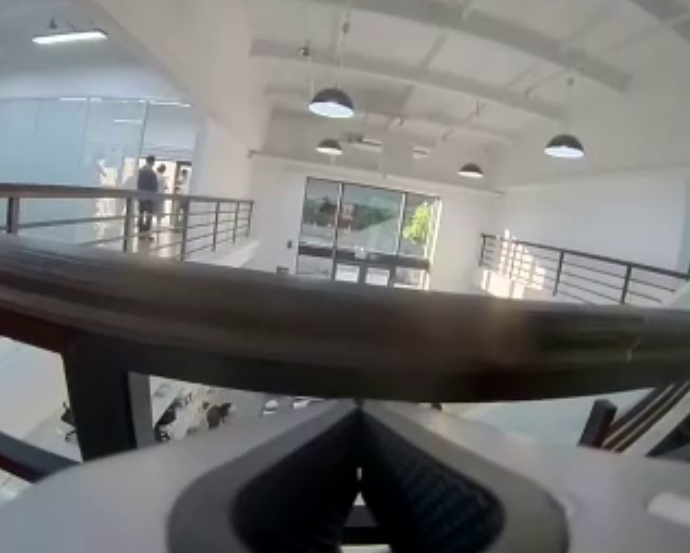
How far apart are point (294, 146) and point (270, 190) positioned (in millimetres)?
868

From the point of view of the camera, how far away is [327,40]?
10.234 ft

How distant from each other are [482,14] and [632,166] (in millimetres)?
2202

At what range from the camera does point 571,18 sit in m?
2.01

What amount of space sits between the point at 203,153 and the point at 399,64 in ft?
8.18

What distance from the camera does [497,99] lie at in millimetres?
3519

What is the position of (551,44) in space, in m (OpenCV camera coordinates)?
(2.029, -2.240, 2.434)

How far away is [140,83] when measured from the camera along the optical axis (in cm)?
311.7

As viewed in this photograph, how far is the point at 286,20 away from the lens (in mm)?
2832

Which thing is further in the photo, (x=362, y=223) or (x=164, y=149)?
(x=362, y=223)

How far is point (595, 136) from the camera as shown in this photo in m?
3.11

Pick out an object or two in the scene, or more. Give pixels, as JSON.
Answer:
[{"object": "handrail", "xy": [277, 314]}]

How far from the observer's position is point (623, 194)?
296.2 cm

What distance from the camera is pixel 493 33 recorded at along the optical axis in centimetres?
241.9

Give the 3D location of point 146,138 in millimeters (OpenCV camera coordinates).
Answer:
(-2446, -1650, 3500)

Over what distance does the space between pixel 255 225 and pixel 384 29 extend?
3853mm

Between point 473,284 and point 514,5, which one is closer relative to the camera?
point 514,5

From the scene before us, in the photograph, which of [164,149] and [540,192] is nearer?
[164,149]
